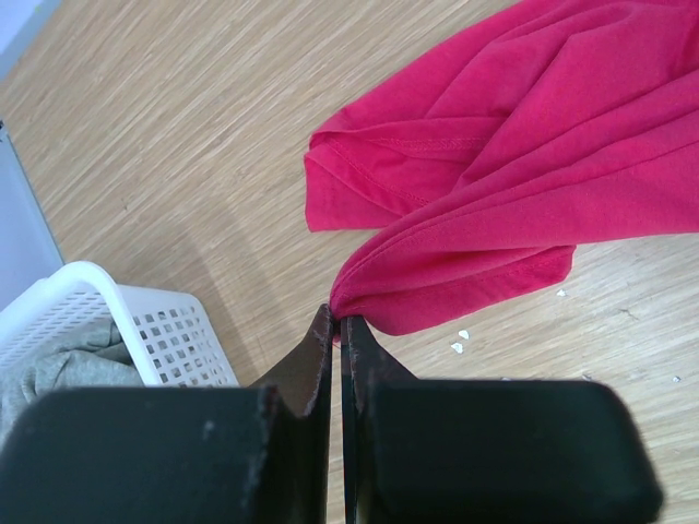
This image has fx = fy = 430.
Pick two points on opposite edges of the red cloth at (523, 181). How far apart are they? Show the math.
Actual size: about 15.8 cm
Edge pixels: (470, 27), (558, 281)
Size in pixels = sqrt((558 - 470)^2 + (281 - 27)^2) = 269 px
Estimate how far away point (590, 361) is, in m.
0.259
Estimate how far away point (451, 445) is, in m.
0.031
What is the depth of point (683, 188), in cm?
19.5
